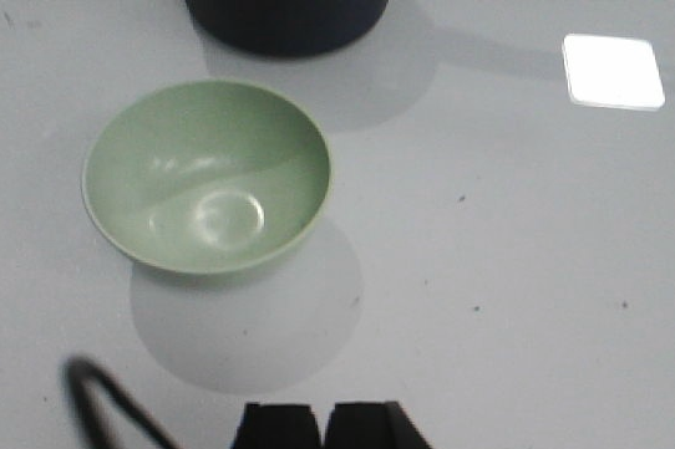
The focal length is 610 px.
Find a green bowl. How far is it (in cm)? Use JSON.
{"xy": [206, 179], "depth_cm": 40.1}
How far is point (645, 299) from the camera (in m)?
0.366
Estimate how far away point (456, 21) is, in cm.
47.7
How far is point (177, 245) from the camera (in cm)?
37.5
